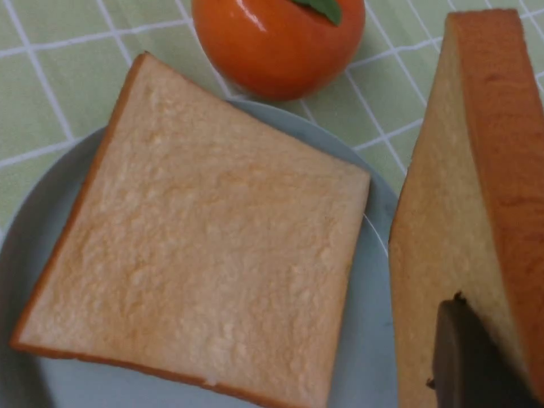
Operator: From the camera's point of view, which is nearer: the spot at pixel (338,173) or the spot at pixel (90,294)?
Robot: the spot at pixel (90,294)
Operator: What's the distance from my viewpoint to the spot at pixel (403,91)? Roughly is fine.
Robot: about 14 inches
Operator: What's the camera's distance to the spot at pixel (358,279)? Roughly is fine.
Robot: about 10 inches
